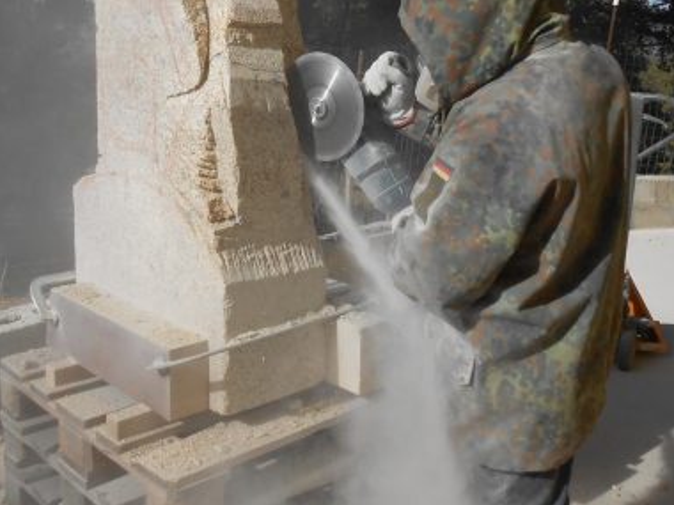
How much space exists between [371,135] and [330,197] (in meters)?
0.30

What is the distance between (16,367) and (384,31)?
35.1 feet

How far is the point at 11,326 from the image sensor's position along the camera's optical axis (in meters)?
3.42

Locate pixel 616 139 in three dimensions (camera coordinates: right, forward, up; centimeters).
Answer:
(65, 171, 27)

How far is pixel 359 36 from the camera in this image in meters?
12.1

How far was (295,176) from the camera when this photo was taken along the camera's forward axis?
2.12m

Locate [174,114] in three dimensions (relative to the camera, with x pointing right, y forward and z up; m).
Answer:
(-0.49, 2.07, 0.42)

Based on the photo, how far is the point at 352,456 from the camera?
2.25 m

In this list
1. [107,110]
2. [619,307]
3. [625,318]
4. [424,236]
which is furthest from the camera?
[625,318]

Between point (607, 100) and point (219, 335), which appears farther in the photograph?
point (219, 335)

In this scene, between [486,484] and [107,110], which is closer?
[486,484]

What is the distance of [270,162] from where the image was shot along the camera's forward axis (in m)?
2.04

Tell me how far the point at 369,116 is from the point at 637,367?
300cm

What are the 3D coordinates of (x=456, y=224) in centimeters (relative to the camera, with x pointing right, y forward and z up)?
(26, 160, 7)

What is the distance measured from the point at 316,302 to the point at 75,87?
7.02 meters

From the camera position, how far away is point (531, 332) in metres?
1.71

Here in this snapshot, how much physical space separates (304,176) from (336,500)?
1018 mm

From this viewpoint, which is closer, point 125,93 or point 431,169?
point 431,169

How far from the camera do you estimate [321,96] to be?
7.15ft

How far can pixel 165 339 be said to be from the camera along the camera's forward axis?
1.99 meters

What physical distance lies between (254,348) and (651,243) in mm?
6366

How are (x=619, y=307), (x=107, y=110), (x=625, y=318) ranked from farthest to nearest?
(x=625, y=318) > (x=107, y=110) > (x=619, y=307)

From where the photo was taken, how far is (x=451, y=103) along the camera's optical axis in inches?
73.5
